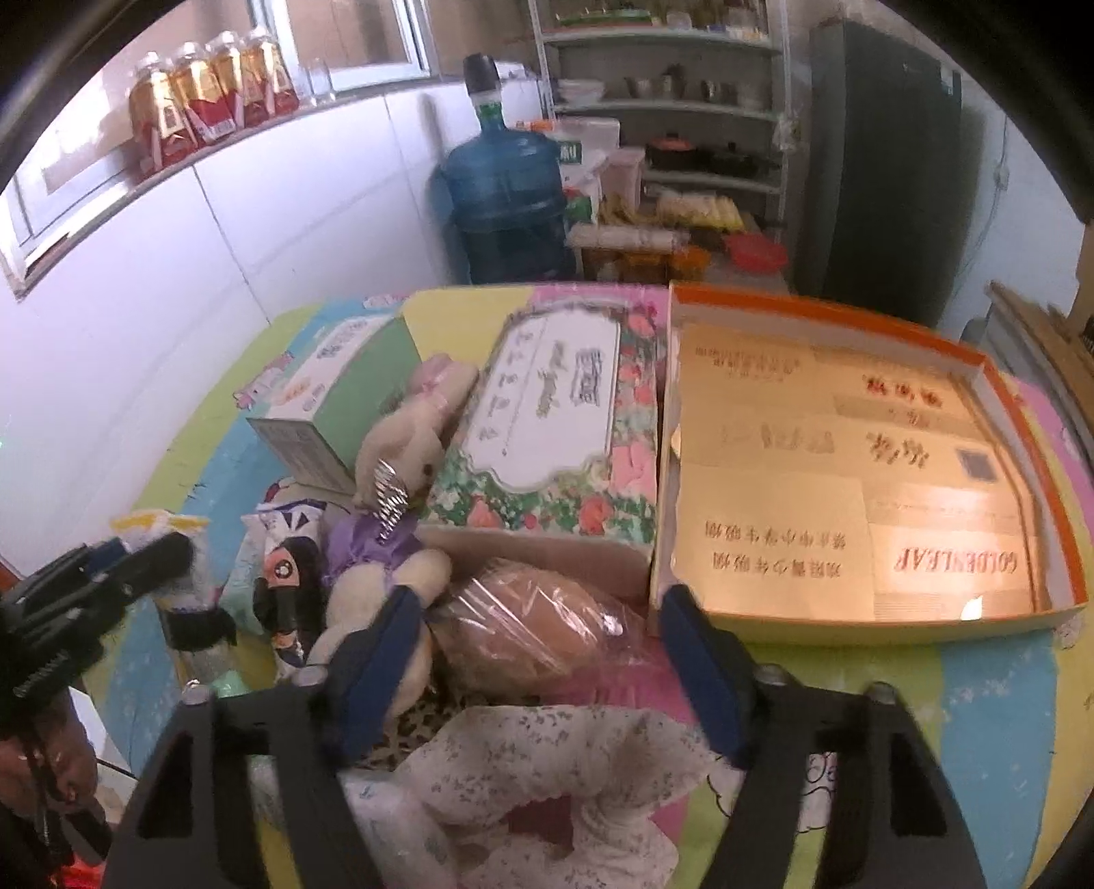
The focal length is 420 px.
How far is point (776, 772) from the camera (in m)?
0.05
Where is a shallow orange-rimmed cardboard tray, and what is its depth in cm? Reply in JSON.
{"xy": [856, 479], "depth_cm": 17.8}
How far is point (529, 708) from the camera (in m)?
0.11
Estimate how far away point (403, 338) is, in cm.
22.9
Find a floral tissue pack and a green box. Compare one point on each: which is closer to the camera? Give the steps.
Floral tissue pack: pixel (548, 473), depth ≈ 14.4 cm
Green box: pixel (351, 377), depth ≈ 19.7 cm
Comparison: 14.4 < 19.7
Closer: floral tissue pack
